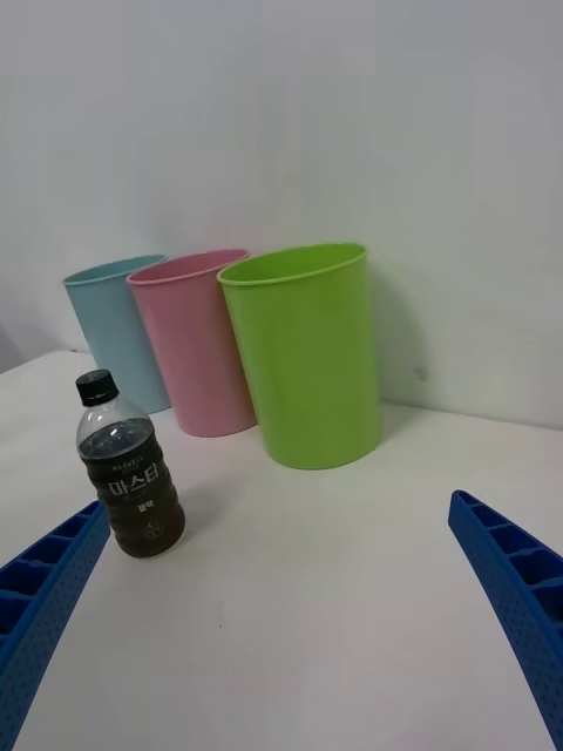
The range from the camera to the bottle is 40.4 cm.
To grasp the bottle, the gripper must open about 6.6 cm.
At its longest, the bottle measures roughly 18.6 cm.
